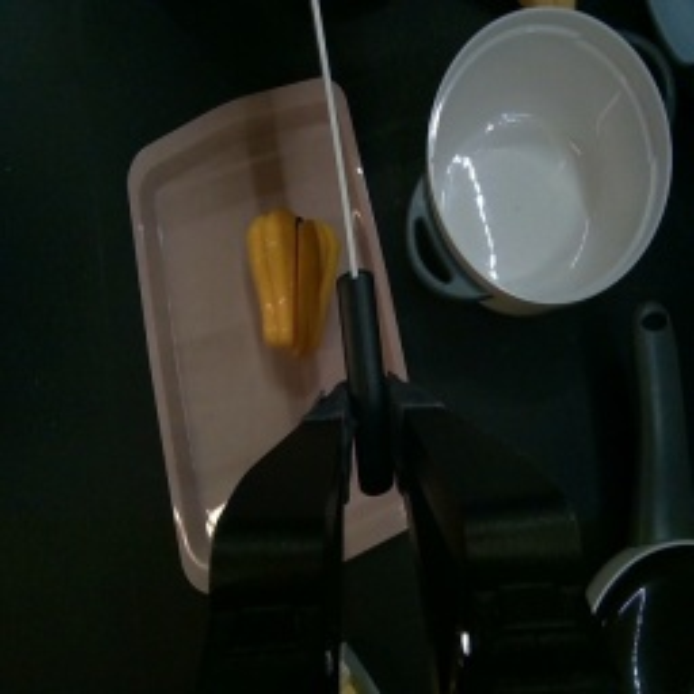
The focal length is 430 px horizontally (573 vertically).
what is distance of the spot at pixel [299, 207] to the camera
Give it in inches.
10.7 inches
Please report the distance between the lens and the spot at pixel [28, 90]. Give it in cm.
31.0 centimetres
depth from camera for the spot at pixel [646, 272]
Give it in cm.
24.7 centimetres
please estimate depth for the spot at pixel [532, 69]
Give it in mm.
221 millimetres
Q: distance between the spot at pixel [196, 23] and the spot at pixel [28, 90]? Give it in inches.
5.2 inches
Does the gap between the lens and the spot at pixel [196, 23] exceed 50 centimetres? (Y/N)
N
